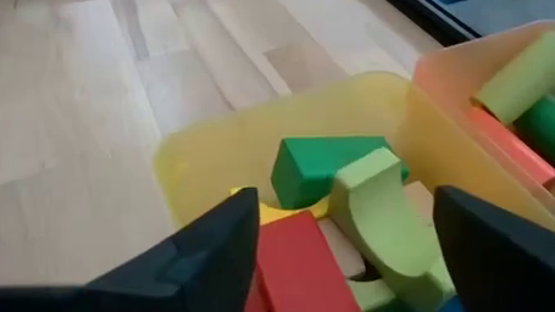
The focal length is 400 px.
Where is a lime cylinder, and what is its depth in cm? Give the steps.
Position in the image: (526, 74)
Endpoints: (513, 59), (545, 94)
Size in pixels = √((545 − 513)² + (94 − 59)²) = 47 px
Actual size ≈ 2.8 cm
Depth = focal length × actual size / size in pixels = 400 × 2.8 / 47 = 23.8 cm
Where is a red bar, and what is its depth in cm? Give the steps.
Position in the image: (306, 291)
Endpoints: (269, 311), (345, 283)
Size in pixels = √((345 − 269)² + (311 − 283)²) = 81 px
Actual size ≈ 3.0 cm
Depth = focal length × actual size / size in pixels = 400 × 3.0 / 81 = 14.8 cm
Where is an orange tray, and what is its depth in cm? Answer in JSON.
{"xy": [453, 76], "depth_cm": 23.4}
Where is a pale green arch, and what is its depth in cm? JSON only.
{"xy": [386, 223], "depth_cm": 16.6}
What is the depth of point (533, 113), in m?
0.25
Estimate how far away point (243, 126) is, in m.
0.18
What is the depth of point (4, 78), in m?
0.28
